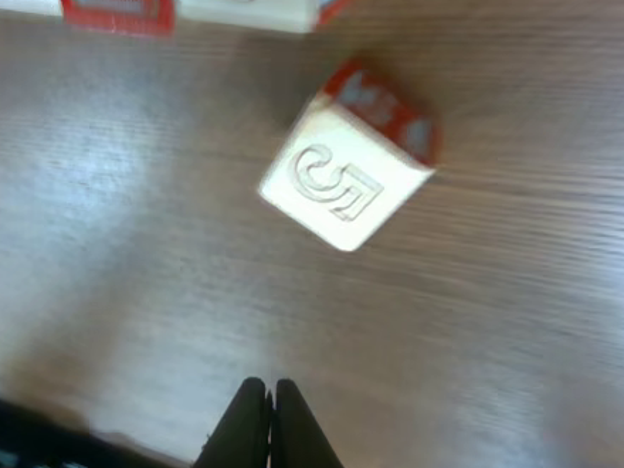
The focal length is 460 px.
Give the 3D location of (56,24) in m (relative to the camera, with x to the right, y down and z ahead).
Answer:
(-0.081, -0.067, 0.137)

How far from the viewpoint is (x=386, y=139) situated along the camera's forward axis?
10.0cm

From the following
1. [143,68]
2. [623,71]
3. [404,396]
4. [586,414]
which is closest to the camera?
[623,71]

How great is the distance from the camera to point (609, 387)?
157 mm

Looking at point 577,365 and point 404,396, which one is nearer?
point 577,365

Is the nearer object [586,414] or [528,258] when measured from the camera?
[528,258]

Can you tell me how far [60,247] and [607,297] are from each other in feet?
0.69

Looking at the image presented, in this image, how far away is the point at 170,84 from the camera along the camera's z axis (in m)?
0.14

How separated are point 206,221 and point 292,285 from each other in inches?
1.57

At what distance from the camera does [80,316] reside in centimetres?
23.2

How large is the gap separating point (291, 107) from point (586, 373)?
0.13m

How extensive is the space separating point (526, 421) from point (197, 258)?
13.8cm

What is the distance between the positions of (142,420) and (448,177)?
243 mm

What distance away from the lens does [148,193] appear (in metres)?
0.17

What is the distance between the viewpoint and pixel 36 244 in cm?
20.7

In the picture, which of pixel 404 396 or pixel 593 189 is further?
pixel 404 396

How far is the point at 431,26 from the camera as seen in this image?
110 mm

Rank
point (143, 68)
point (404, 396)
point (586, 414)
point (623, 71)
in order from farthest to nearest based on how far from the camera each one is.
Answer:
point (404, 396)
point (586, 414)
point (143, 68)
point (623, 71)

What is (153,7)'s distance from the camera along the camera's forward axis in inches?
3.71

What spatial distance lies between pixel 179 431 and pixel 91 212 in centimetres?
15.6

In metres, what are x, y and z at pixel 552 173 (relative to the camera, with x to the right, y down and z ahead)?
(0.061, -0.015, 0.123)

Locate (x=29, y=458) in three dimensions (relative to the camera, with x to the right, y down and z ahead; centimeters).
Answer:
(-22.1, 17.6, 33.8)

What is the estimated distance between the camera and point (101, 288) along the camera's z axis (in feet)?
0.69
